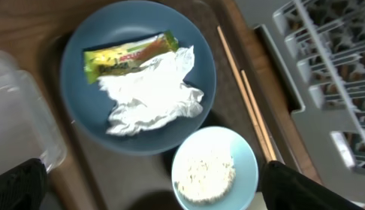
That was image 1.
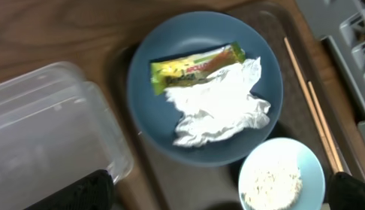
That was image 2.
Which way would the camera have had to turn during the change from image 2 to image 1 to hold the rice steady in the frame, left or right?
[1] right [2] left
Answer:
2
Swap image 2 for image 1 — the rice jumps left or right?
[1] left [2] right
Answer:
1
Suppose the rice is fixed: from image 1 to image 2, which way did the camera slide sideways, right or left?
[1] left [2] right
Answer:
1
